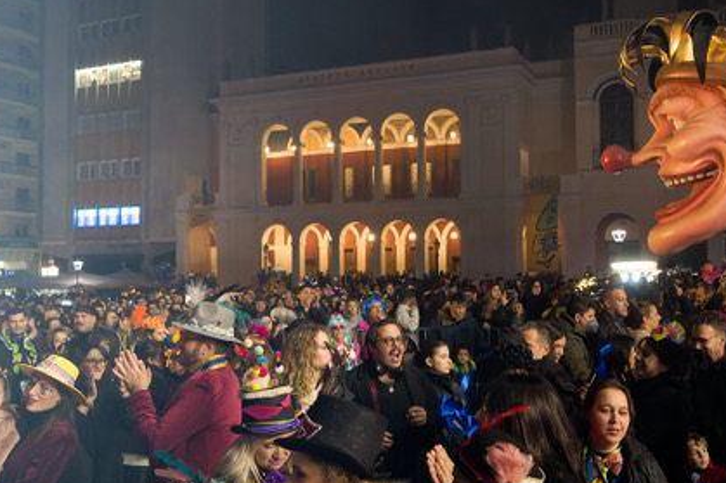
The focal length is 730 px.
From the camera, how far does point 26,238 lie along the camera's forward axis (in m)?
49.7

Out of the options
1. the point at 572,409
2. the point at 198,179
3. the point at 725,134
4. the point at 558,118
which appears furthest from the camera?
the point at 198,179

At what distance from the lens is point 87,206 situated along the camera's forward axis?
47485 mm

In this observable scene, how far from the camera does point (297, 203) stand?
126ft

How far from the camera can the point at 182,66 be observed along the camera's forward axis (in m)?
45.7

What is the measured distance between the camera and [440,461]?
2698 mm

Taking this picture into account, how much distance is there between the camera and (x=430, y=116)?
36.8 m

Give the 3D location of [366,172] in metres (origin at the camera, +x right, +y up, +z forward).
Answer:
(0.23, 3.81, 40.18)

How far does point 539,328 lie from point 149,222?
1668 inches

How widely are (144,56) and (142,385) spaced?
45014mm

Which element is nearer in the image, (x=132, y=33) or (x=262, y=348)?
(x=262, y=348)

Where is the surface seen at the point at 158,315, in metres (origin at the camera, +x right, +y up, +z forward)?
(-2.90, -1.06, 10.67)

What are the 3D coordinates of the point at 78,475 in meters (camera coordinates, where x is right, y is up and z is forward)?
(-1.57, -1.30, 4.18)

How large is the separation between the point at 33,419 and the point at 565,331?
425 cm

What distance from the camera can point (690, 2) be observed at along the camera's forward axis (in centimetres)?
3566

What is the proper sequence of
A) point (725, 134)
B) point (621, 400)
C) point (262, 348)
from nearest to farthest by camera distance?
1. point (621, 400)
2. point (262, 348)
3. point (725, 134)

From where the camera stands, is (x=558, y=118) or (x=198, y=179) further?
(x=198, y=179)

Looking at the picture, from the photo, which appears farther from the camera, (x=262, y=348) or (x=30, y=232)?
(x=30, y=232)

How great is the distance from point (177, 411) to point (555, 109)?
34113 mm

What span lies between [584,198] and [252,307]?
21665mm

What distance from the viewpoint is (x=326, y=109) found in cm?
3766

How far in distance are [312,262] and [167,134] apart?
39.5 ft

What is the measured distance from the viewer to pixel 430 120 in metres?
39.0
